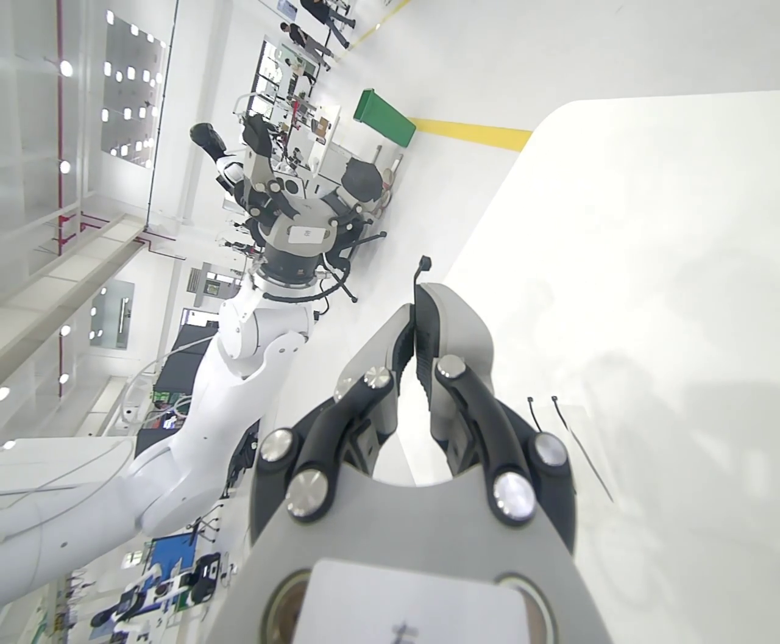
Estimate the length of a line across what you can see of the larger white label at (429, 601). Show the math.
Real size ~ 3.6 cm
Edge pixels: (303, 601), (525, 601)
Size in the image = 525 - 303 = 222 px
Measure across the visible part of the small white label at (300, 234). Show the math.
Real size ~ 3.6 cm
Edge pixels: (288, 234), (324, 236)
Size in the image = sqrt((324 - 288)**2 + (236 - 234)**2) = 36 px
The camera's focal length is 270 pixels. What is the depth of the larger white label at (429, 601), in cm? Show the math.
Distance from the camera = focal length * real size / size in the image = 270 * 3.6 / 222 = 4.4 cm
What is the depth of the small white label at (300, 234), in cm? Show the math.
Distance from the camera = focal length * real size / size in the image = 270 * 3.6 / 36 = 27.0 cm
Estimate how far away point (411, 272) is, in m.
1.899
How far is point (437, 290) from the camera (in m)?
0.114
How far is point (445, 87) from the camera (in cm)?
213.5
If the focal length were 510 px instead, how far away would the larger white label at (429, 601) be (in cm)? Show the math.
Distance from the camera = focal length * real size / size in the image = 510 * 3.6 / 222 = 8.3 cm
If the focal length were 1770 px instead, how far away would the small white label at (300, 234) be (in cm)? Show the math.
Distance from the camera = focal length * real size / size in the image = 1770 * 3.6 / 36 = 177.0 cm
